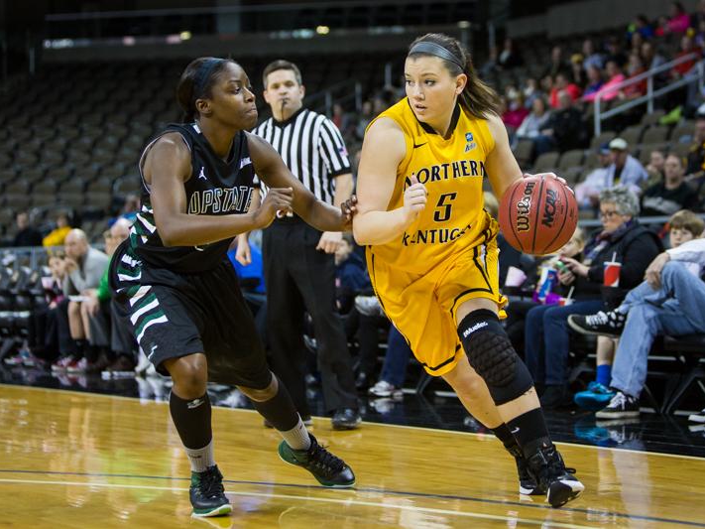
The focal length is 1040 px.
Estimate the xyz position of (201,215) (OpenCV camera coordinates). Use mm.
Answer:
(-498, -160, 3425)

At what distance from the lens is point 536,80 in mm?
14297

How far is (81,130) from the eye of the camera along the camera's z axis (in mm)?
20218

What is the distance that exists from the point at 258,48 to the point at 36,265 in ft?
37.5

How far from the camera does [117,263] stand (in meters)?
3.76

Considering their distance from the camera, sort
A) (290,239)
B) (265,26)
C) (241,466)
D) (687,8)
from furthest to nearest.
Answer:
(265,26)
(687,8)
(290,239)
(241,466)

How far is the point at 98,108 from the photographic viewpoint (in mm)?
21093

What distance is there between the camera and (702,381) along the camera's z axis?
253 inches

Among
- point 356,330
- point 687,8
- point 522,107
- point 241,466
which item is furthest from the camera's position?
point 687,8

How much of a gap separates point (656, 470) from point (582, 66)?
10.3 meters

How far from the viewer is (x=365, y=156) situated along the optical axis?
3582 millimetres

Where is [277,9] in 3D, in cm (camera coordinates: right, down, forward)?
(-164, -553, 2254)

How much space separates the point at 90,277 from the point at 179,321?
6.45 meters

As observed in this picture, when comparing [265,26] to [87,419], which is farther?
[265,26]

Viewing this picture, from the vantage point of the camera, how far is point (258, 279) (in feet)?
26.5

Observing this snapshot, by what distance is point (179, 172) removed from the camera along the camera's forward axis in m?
3.48

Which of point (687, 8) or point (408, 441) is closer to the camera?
point (408, 441)

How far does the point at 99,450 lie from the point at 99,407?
1.97 meters

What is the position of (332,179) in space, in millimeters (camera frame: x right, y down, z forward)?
(-110, -474, 5765)

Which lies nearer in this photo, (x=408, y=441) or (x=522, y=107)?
(x=408, y=441)

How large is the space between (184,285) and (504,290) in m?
3.98

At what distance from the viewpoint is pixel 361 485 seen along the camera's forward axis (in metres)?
4.00

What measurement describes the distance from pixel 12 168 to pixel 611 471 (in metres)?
16.9
